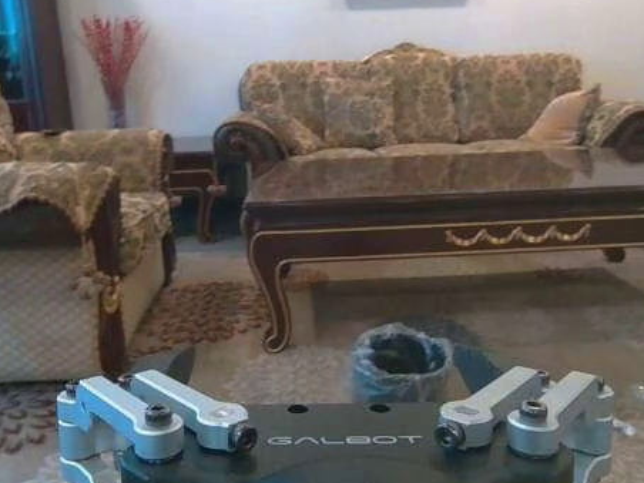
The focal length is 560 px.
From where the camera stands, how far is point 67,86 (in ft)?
11.433

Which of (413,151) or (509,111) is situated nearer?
(413,151)

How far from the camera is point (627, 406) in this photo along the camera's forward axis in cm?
150.6

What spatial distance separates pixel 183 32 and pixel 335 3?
97.8 centimetres

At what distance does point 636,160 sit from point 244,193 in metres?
1.798

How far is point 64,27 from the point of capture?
11.219ft

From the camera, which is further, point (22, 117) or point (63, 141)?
point (22, 117)

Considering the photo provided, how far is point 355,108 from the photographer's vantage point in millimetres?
3211

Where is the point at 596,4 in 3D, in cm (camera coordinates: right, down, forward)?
(174.8, -151.1, 359.8)

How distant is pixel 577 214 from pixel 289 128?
5.209ft

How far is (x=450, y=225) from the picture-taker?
175.3 centimetres

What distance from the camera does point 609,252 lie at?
8.561 feet

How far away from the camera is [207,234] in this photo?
3.030 m

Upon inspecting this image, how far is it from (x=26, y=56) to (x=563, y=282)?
9.983 feet

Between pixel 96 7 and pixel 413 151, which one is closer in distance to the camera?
pixel 413 151

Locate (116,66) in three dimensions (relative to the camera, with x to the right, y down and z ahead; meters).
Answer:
(-1.263, -1.077, 3.361)

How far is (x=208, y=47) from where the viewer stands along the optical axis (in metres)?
3.512

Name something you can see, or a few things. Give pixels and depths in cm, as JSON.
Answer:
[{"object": "bin", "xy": [401, 362], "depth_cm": 139.3}, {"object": "table", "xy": [495, 184], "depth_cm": 181.5}]
